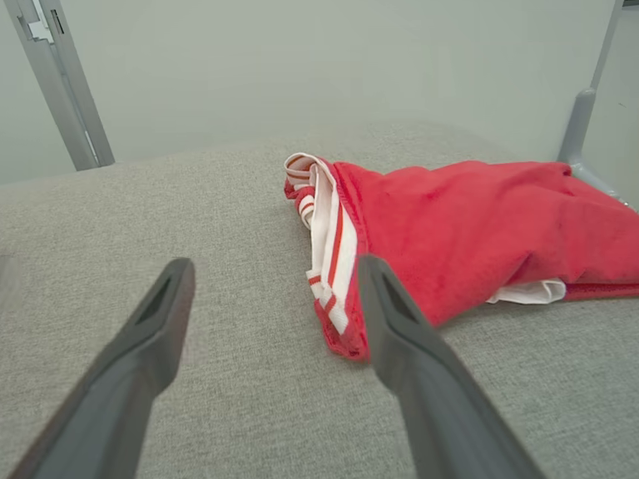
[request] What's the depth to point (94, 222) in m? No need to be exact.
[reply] Close to 0.31 m.
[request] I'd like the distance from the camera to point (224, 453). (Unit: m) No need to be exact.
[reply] 0.17 m from the camera.
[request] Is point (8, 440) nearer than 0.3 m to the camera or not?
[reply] yes
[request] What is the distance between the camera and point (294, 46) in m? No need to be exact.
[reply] It's 0.70 m away.
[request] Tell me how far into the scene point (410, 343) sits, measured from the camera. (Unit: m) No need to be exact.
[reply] The depth is 0.08 m.
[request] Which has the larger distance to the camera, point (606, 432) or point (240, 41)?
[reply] Point (240, 41) is further away.
